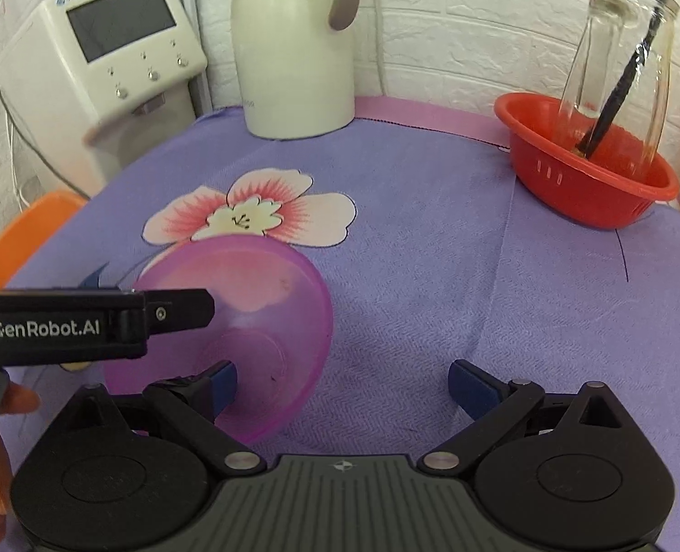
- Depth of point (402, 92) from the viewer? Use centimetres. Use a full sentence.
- From where the picture was taken, point (402, 92) is about 38.8 cm away.
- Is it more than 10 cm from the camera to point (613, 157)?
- Yes.
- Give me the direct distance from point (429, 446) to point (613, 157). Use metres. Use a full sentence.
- Measured in 3D, the distance from point (429, 446) to point (613, 157) is 0.275 m.
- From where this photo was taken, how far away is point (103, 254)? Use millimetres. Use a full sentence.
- From the lens, point (103, 254) is about 231 mm away.
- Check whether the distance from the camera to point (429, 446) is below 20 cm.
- Yes.
